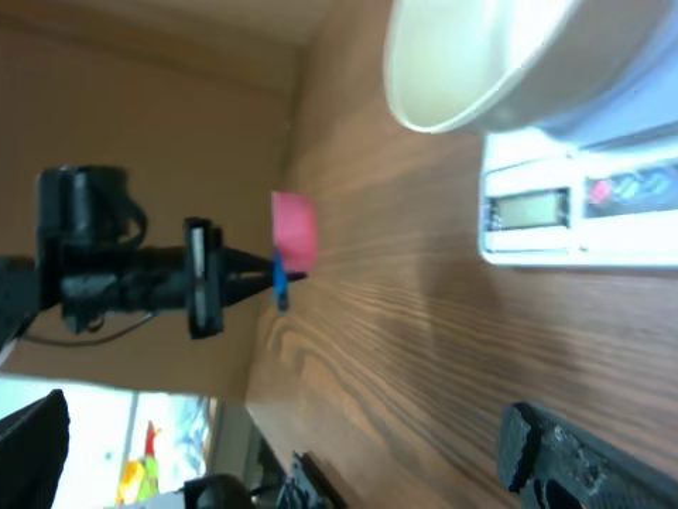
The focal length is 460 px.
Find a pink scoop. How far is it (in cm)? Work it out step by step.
Position in the image: (293, 209)
Edges: (293, 193), (296, 272)
Size in pixels = √((296 − 293)² + (272 − 193)²) = 79 px
Physical size ≈ 6.8 cm
Depth = focal length × physical size / size in pixels = 460 × 6.8 / 79 = 39.6 cm
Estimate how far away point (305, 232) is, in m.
0.38
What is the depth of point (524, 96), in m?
0.20
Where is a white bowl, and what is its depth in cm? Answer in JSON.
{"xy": [497, 62], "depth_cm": 29.3}
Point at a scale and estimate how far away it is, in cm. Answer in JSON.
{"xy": [613, 184], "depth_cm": 22.6}
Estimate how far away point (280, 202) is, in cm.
38.7
